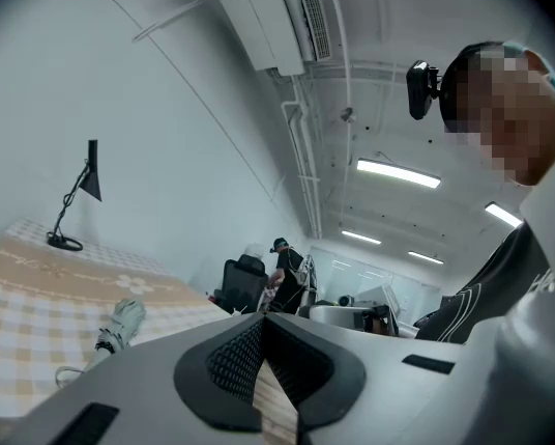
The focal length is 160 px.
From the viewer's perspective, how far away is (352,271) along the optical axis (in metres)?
4.94

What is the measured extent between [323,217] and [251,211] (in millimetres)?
3699

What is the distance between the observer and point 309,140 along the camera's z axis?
199.5 centimetres

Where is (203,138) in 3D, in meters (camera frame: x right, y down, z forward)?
(-0.674, -0.799, 1.285)

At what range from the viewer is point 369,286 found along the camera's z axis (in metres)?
4.59

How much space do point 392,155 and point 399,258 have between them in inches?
152.82

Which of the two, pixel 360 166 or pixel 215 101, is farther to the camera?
pixel 360 166

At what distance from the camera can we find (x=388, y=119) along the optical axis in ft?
6.46

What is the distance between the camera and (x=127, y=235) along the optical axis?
2.773 feet

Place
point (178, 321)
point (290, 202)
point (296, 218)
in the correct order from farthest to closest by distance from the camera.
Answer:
point (296, 218), point (290, 202), point (178, 321)

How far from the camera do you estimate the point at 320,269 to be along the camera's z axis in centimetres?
523.4

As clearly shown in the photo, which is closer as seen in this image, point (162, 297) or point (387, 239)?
point (162, 297)

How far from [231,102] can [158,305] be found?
1916 millimetres

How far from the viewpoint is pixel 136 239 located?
0.91 meters

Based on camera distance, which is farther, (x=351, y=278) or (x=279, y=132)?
(x=351, y=278)

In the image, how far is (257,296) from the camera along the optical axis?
152.3 centimetres

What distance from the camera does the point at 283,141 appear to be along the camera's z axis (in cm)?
261.3

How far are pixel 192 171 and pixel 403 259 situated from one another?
249.78 inches

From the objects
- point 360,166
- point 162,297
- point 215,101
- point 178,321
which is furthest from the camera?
point 360,166

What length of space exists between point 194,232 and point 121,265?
0.84 m

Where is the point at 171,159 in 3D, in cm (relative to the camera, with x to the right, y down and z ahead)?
(-84.1, -52.7, 106.1)

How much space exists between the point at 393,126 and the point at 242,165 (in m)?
2.43

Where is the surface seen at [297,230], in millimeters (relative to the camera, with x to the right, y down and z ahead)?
(575, 233, 4425)
